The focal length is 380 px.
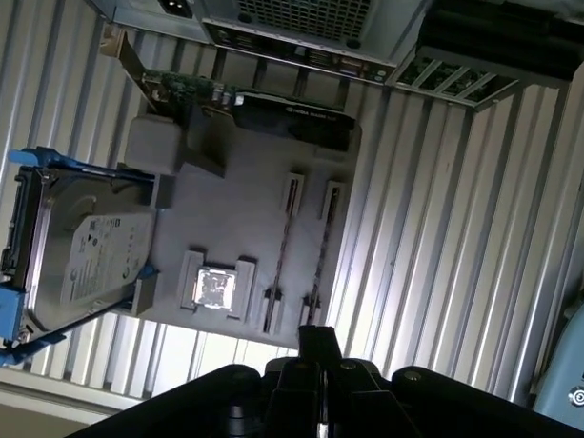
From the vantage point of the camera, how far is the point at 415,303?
0.354 meters

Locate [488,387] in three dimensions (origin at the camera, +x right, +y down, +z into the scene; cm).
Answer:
(18.8, 16.1, 35.6)

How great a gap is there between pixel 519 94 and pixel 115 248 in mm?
375

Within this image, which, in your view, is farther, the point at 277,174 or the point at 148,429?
the point at 277,174

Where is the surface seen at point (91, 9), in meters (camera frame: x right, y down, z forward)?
(-0.171, -0.179, 0.318)

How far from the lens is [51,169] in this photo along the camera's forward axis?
0.203 metres

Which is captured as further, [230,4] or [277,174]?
[277,174]

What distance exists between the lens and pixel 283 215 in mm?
343

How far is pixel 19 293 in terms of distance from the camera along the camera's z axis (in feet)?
0.643

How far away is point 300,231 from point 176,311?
137 millimetres

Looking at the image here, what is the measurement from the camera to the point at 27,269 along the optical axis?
20.1cm

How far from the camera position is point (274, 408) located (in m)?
0.087

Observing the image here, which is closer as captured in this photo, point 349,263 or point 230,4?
point 230,4

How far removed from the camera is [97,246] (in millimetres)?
255

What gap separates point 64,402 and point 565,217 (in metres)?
0.514

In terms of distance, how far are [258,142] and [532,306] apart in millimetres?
299

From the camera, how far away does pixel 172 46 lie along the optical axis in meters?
0.348
